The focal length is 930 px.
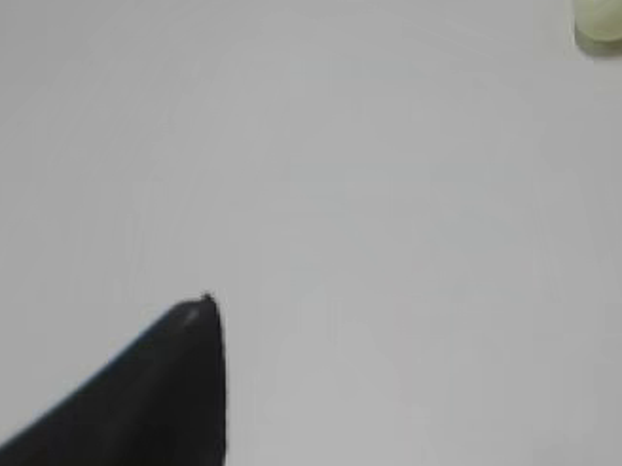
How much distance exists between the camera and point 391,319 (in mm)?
376

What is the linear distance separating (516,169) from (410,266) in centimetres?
7.0

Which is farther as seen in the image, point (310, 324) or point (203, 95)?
point (203, 95)

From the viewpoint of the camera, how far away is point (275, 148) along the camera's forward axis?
17.22 inches

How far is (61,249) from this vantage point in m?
0.420

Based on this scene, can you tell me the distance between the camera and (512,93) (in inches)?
17.31

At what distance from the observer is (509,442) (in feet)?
1.117

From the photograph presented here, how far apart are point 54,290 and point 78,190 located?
0.173 ft

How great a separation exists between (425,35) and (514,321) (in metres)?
0.175

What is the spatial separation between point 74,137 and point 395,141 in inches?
6.05

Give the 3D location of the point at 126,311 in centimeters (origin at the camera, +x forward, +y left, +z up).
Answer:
(39.7, 7.4, -3.1)

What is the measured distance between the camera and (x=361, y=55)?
0.469 metres

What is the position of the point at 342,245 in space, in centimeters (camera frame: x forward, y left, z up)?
(40.0, -1.3, -0.5)

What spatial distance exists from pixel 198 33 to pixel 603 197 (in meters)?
0.230

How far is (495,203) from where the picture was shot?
40.2cm

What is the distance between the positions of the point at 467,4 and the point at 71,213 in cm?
22.5

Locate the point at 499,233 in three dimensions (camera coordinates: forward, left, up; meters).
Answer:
(0.391, -0.080, -0.001)

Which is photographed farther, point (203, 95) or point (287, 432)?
point (203, 95)

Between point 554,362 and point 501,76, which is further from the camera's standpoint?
point 501,76

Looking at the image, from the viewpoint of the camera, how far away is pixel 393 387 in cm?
35.9

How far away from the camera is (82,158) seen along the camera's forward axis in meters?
0.450
